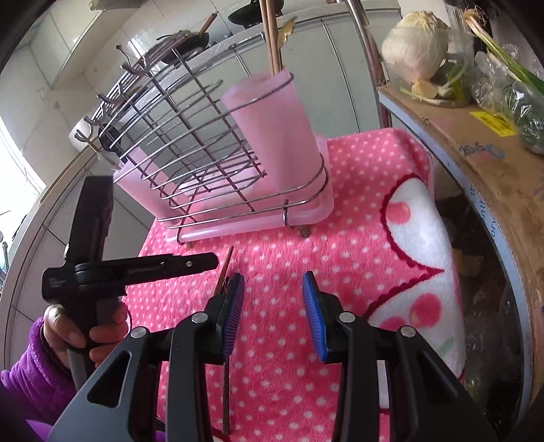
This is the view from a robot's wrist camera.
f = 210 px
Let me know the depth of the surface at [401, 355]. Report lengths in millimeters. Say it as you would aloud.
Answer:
Fifty-five millimetres.
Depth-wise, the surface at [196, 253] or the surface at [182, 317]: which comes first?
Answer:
The surface at [182, 317].
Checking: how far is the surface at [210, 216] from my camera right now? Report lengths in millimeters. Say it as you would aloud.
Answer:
Two hundred seventy-six millimetres.
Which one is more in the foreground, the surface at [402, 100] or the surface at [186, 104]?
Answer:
The surface at [402, 100].
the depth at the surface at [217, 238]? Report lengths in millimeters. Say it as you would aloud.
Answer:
Three hundred one millimetres.
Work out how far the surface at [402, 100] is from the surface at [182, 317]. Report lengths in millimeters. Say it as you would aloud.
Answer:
Five hundred nine millimetres.
